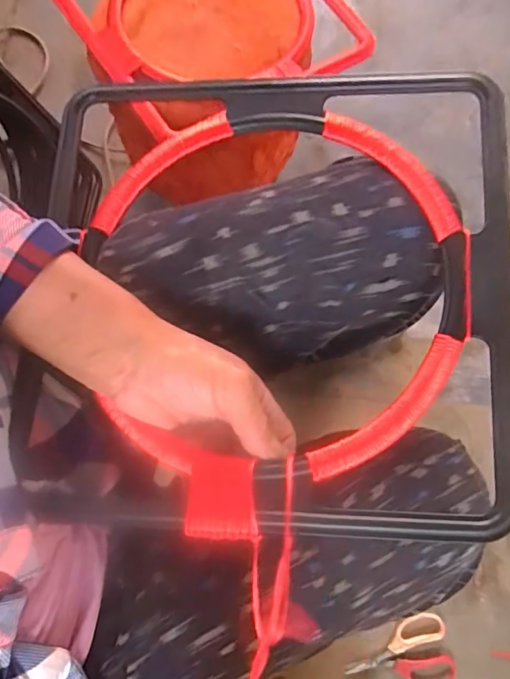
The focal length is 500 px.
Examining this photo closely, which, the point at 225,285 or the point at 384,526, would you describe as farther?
the point at 225,285

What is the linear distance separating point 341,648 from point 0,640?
0.551m

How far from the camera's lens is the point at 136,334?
305mm

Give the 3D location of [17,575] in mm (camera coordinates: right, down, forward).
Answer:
(-111, 114, 234)

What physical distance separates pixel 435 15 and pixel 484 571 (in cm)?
103.1

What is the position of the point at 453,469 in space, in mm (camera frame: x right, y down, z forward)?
(159, 106, 380)

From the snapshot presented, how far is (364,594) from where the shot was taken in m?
0.334

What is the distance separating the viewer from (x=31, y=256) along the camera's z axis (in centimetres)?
31.0

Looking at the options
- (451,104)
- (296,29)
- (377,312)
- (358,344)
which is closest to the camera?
(377,312)

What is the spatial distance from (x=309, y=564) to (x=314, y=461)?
8.0cm

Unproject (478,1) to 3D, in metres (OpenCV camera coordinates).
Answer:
(0.445, -0.651, 1.020)

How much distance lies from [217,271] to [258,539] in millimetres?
178

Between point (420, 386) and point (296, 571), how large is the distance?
15.0cm

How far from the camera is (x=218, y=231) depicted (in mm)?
356

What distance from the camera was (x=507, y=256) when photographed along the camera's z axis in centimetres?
33.5

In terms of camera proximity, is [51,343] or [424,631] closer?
[51,343]

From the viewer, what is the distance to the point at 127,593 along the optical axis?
311 millimetres

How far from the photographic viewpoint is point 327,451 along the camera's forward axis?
0.309m

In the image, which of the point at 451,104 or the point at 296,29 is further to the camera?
the point at 451,104

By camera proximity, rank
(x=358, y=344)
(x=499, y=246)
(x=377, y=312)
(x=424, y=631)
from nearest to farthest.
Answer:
1. (x=499, y=246)
2. (x=377, y=312)
3. (x=358, y=344)
4. (x=424, y=631)

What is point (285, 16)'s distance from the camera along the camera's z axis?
72.0 centimetres

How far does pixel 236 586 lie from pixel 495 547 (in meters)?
0.537

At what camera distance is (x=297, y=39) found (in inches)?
28.09
